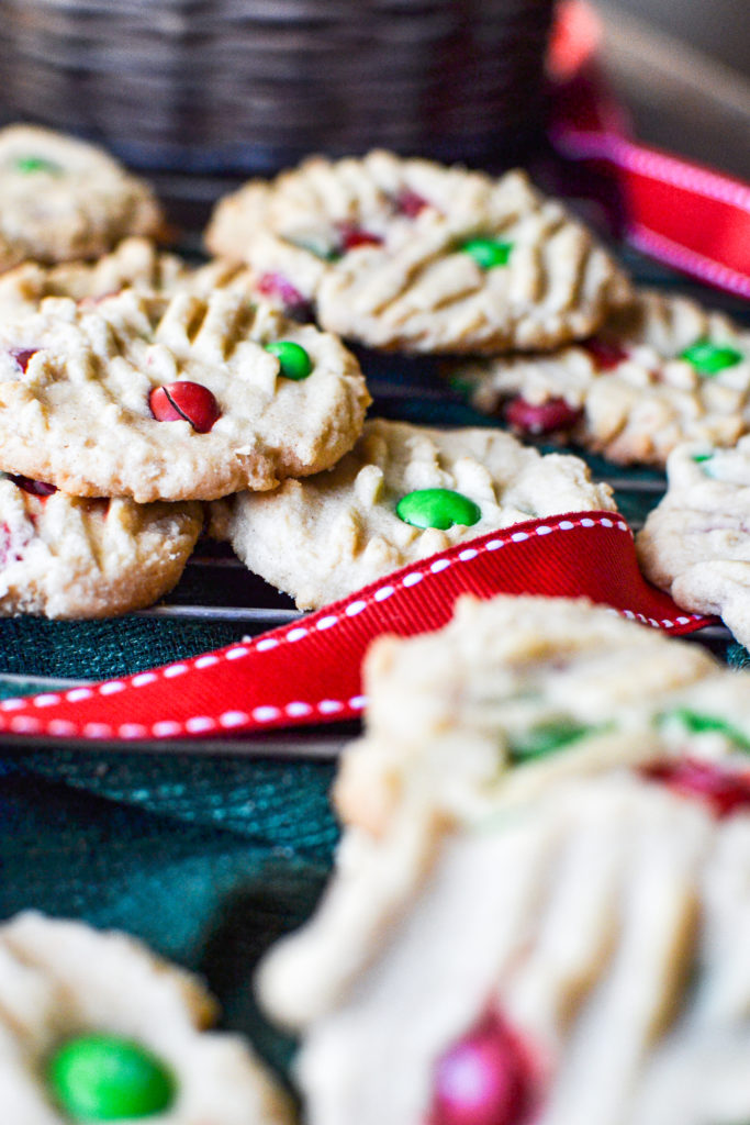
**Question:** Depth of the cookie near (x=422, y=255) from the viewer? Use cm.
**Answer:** 29.7 centimeters

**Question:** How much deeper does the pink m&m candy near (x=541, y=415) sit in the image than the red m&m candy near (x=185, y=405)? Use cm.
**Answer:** 4.9 centimeters

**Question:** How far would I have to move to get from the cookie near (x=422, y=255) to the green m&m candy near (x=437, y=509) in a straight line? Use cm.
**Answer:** 6.6 centimeters

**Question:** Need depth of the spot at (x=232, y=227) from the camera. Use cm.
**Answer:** 33.0 centimeters

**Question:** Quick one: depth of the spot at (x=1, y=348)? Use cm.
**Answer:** 25.2 centimeters

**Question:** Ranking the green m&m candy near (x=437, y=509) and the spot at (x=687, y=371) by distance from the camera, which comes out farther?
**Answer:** the spot at (x=687, y=371)

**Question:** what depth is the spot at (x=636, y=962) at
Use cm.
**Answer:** 17.5 centimeters

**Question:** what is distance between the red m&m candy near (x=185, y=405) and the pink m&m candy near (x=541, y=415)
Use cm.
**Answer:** 7.7 centimeters

